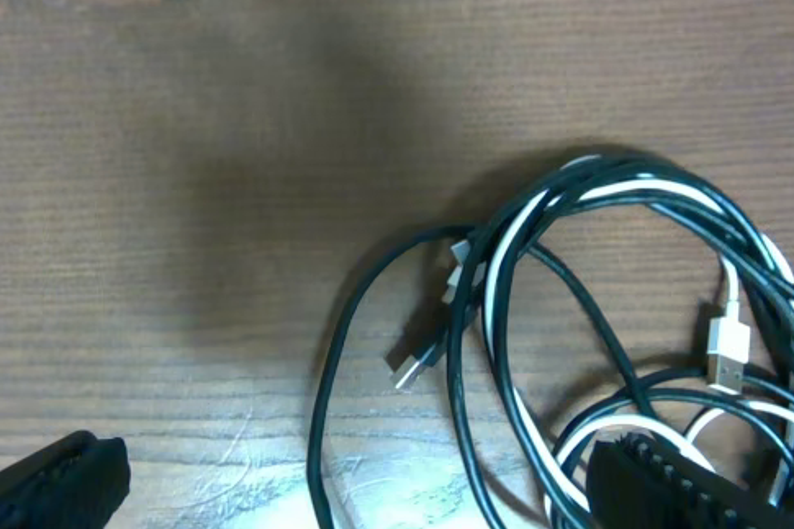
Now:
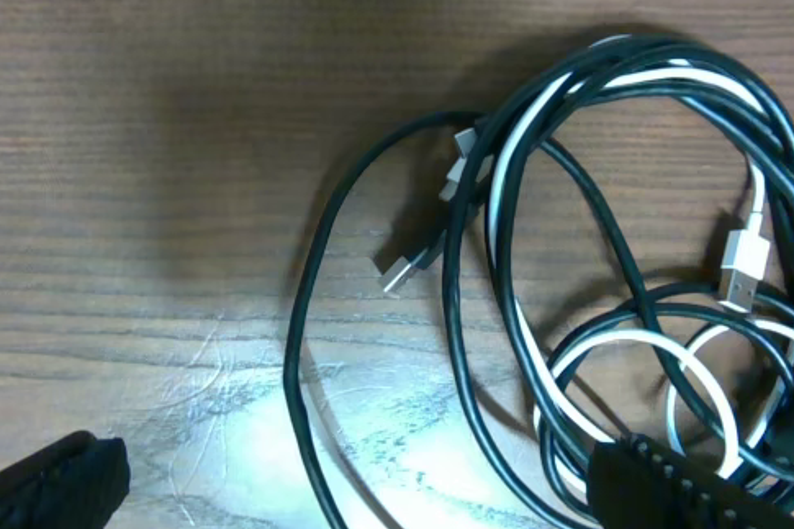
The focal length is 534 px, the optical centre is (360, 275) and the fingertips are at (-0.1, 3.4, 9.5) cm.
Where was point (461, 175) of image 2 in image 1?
[459, 280]
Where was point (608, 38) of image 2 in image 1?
[579, 159]
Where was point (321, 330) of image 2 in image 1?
[341, 425]
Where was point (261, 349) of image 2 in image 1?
[286, 446]
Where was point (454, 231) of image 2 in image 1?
[455, 329]
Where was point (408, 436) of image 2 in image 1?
[427, 527]
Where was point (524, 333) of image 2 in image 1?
[524, 419]
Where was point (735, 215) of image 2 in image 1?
[715, 304]
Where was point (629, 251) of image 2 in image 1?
[618, 341]
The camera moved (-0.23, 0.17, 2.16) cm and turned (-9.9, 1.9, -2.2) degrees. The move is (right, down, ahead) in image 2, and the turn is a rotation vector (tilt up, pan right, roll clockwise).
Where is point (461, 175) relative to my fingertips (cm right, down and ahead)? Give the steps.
Match in image 1: (459, 280)
Lens distortion: small
With the camera's turn undone = (459, 280) rotated by (9.9, -1.9, 2.2) degrees = (443, 191)
Shift in x = 443 - 461 = -18 px
Pixels from centre = 443 - 360 = 83 px
Depth = (focal length * move right - pixels from centre * move ahead) / shift = (534 * (-0.23) - 83 * 2.16) / (-18) = (-122.82 - 179.28) / (-18) = -302.1 / (-18) = 16.8 cm
Right of the camera = (x - centre x) * depth / focal length = (461 - 360) * 16.8 / 534 = 3.2 cm
Down from the camera = (y - centre y) * depth / focal length = (175 - 275) * 16.8 / 534 = -3.1 cm
Offset = (right, down, depth) - fingertips = (3.2, -3.1, 16.8) - (-0.1, 3.4, 9.5) = (3.3, -6.5, 7.3) cm
Between the fingers? no
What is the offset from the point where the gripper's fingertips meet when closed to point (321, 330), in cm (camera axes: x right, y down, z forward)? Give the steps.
Match in image 1: (341, 425)
Lens distortion: small
With the camera's turn undone = (341, 425) rotated by (9.9, -1.9, 2.2) degrees = (320, 328)
Shift in y = 328 - 330 = -2 px, too small to triangulate
Depth by eye ≈ 18.4 cm
Right of the camera = (x - centre x) * depth / focal length = (321 - 360) * 18.4 / 534 = -1.3 cm
Down from the camera = (y - centre y) * depth / focal length = (330 - 275) * 18.4 / 534 = 1.9 cm
Offset = (right, down, depth) - fingertips = (-1.3, 1.9, 18.4) - (-0.1, 3.4, 9.5) = (-1.2, -1.5, 8.9) cm
Between the fingers? no
